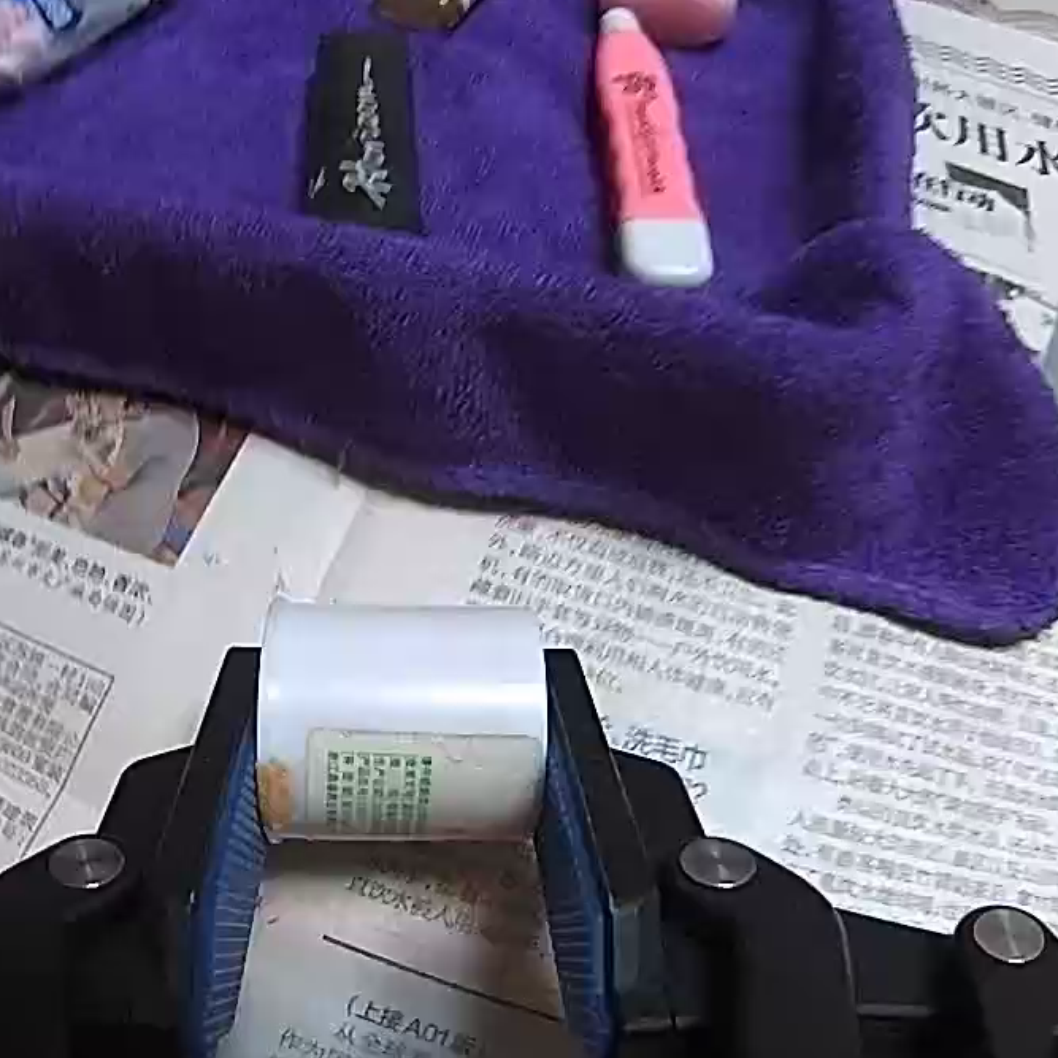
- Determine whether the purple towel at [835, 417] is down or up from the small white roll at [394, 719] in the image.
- Up
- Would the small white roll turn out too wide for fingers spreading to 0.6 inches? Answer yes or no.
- Yes
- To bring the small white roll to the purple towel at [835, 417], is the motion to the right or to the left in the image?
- Right
